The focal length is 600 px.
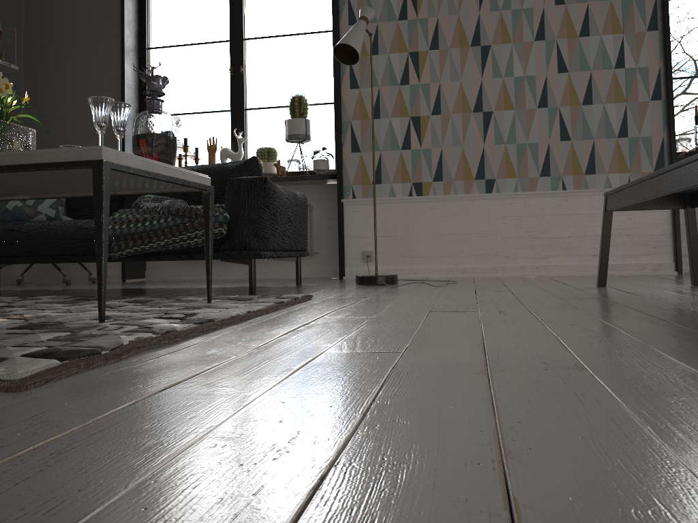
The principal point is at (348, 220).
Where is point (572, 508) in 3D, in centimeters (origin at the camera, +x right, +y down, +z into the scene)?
(17, 22, 45)

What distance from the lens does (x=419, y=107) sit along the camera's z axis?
446 centimetres

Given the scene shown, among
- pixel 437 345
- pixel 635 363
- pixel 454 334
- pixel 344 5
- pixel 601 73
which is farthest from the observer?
pixel 344 5

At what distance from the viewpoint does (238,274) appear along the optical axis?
496cm

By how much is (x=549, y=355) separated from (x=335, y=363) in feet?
1.28

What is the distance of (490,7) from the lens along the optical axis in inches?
173

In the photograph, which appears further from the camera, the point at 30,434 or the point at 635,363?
the point at 635,363

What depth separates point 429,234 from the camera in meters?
4.40

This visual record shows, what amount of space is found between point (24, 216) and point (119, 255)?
96 centimetres

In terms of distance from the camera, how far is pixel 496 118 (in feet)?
14.3

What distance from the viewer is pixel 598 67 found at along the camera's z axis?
13.9 ft

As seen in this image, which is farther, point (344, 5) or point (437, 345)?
point (344, 5)

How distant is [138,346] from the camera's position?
48.8 inches

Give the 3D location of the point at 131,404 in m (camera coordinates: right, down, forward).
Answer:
(-0.29, 0.25, 0.81)

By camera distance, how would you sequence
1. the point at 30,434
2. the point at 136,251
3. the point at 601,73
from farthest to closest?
1. the point at 601,73
2. the point at 136,251
3. the point at 30,434

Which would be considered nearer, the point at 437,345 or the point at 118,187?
the point at 437,345

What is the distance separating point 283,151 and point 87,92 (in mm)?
32332

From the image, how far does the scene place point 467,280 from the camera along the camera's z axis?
389cm

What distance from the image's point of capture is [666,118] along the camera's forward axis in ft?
13.5

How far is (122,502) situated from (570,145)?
4.21 m

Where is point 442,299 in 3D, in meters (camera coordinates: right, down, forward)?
(0.38, 0.32, 2.43)

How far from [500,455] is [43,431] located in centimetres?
50

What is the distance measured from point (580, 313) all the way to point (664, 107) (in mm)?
2963
